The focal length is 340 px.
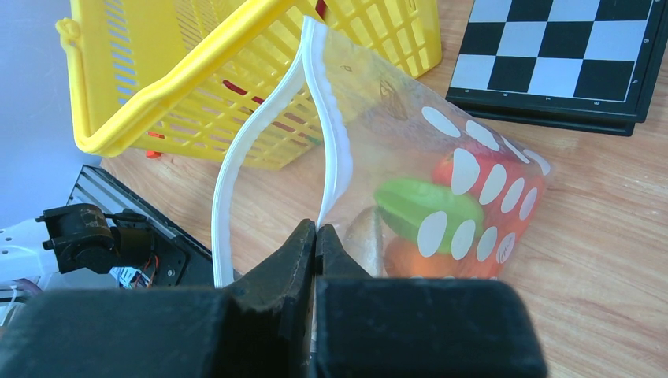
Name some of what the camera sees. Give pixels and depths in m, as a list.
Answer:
- pepper (425, 206): 0.188 m

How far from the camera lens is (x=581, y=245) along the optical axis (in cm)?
29.7

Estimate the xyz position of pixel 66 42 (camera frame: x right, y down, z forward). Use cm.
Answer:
(-23.9, -13.1, 30.3)

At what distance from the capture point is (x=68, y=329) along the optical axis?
3.1 centimetres

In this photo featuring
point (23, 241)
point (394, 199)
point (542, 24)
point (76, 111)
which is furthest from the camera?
point (23, 241)

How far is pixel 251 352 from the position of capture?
1.88 inches

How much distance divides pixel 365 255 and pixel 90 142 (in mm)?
233

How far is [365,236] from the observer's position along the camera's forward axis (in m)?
0.157

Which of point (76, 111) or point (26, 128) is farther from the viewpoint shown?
point (26, 128)

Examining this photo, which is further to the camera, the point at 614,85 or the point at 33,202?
the point at 33,202

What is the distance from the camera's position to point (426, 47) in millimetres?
339

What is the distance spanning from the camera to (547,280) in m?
0.304

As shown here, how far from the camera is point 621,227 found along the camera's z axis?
287 millimetres

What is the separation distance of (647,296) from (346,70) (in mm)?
306

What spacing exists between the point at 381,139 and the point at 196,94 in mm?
163

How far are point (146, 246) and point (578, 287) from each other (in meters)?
0.562

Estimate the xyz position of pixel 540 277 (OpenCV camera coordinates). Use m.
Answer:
(0.193, 0.083, 0.307)

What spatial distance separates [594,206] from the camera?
29.8 cm
